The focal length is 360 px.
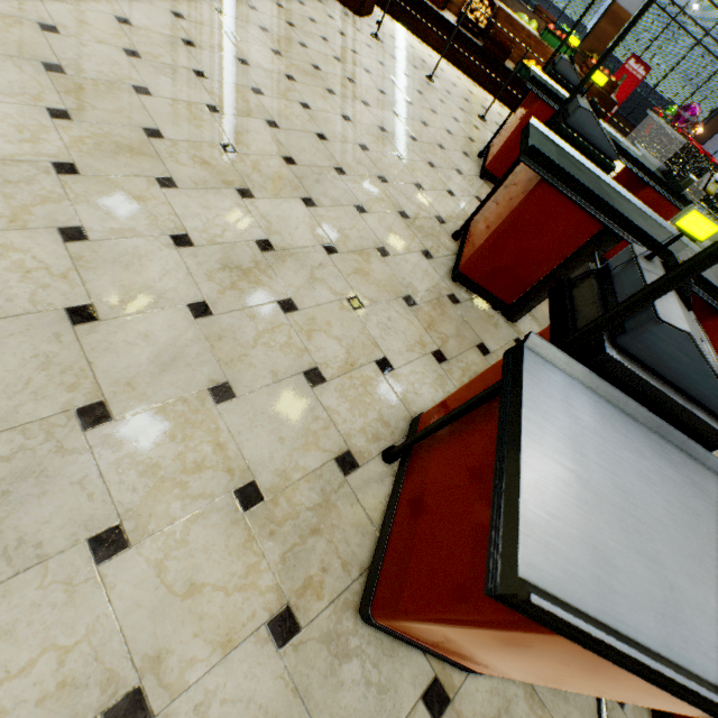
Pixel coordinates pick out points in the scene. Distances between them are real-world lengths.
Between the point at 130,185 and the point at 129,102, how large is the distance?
30.7 inches

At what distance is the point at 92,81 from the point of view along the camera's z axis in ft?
7.13

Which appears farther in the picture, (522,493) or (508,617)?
(508,617)

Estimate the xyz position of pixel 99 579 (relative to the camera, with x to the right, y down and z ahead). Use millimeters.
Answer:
(-772, 655, 1067)

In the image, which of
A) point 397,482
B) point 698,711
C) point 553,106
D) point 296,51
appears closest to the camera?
point 698,711

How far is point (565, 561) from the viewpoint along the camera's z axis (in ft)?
2.04

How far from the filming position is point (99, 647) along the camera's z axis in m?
1.00

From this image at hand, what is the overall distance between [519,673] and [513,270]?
7.35ft

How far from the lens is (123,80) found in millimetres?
2307

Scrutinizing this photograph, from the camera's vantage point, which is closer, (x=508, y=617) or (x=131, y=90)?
(x=508, y=617)

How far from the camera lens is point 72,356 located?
1347 millimetres

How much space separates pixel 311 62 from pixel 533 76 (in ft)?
7.41

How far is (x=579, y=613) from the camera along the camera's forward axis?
0.57 m

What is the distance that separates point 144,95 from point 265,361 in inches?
80.6

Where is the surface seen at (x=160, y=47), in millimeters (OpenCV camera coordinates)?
(-1484, -2334, 2691)

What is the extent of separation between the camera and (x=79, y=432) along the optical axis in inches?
48.6

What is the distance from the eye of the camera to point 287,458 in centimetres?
151

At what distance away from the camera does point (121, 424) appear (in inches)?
51.3

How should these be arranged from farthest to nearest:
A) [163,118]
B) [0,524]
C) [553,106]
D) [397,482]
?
[553,106]
[163,118]
[397,482]
[0,524]

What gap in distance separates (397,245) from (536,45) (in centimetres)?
726

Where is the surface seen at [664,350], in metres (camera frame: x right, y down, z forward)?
(0.78, -0.02, 0.91)

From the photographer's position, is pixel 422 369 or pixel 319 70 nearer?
pixel 422 369

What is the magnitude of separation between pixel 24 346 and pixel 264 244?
47.7 inches
